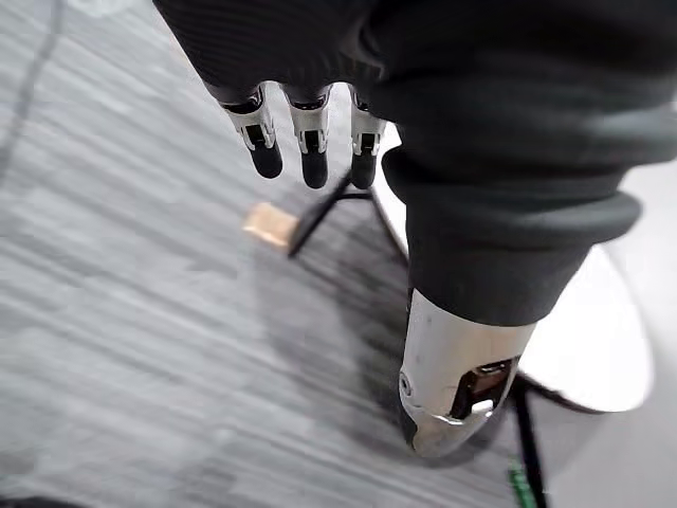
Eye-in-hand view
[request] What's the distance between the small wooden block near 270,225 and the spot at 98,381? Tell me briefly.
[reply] The small wooden block near 270,225 and the spot at 98,381 are 50 cm apart.
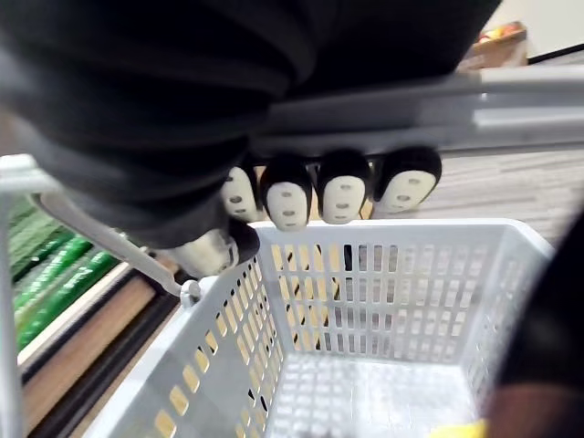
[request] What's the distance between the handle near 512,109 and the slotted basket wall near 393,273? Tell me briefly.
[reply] The handle near 512,109 and the slotted basket wall near 393,273 are 24 cm apart.
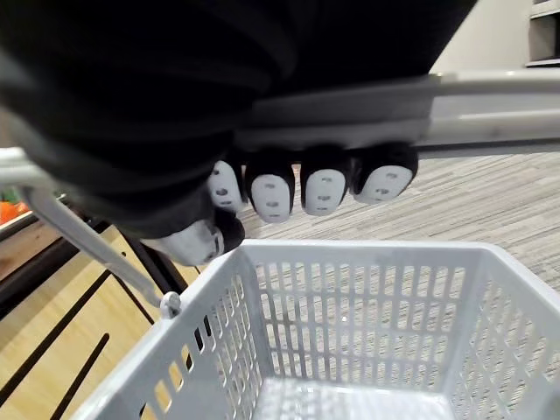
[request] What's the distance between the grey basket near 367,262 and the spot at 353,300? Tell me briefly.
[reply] The grey basket near 367,262 and the spot at 353,300 are 5 cm apart.
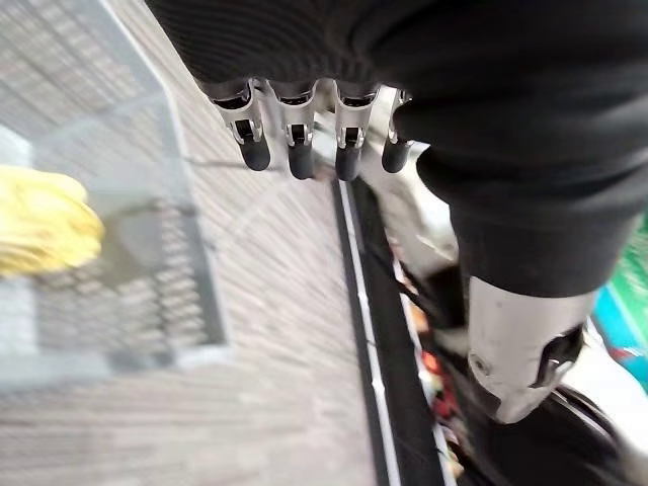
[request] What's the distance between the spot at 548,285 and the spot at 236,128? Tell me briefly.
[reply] The spot at 548,285 and the spot at 236,128 are 14 cm apart.
